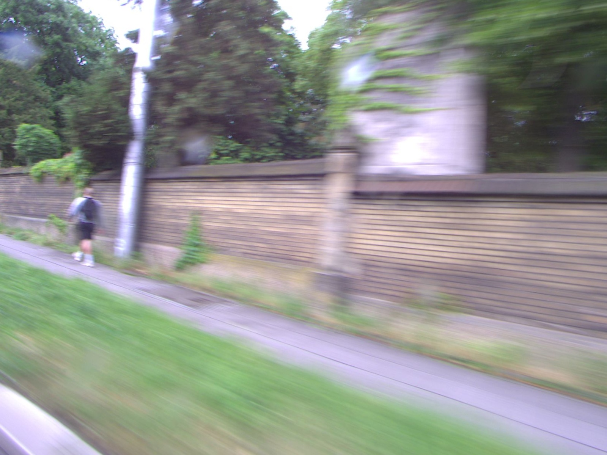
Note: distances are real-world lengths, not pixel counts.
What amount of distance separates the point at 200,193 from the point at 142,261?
2.32 metres

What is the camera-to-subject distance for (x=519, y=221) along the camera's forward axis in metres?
4.76

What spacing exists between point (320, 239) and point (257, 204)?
1616 millimetres

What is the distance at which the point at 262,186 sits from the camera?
7.27 m

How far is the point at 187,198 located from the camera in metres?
8.58

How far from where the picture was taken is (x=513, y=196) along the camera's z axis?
4.79 metres

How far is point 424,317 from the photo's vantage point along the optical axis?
17.3 ft

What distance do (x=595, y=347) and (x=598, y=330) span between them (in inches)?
7.5

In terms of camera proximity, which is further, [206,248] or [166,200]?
[166,200]

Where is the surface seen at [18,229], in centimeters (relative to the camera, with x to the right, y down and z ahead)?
(-960, 8, 1263)

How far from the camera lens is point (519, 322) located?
467 cm

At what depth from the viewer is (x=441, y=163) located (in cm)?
573

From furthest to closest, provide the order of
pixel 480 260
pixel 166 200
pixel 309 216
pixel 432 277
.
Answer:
pixel 166 200
pixel 309 216
pixel 432 277
pixel 480 260

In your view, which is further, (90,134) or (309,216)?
(90,134)

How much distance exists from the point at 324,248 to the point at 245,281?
77.9 inches

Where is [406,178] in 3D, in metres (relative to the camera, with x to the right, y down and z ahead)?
(1.61, -0.73, 5.84)

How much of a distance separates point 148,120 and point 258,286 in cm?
529

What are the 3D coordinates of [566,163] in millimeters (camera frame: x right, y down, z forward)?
(4166, -970, 5943)

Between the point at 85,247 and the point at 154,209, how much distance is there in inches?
68.5

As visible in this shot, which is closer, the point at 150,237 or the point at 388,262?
the point at 388,262

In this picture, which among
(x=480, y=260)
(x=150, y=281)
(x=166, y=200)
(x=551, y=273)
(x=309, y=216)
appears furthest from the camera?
(x=166, y=200)

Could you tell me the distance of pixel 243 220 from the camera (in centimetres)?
754

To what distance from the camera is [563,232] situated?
14.7 ft
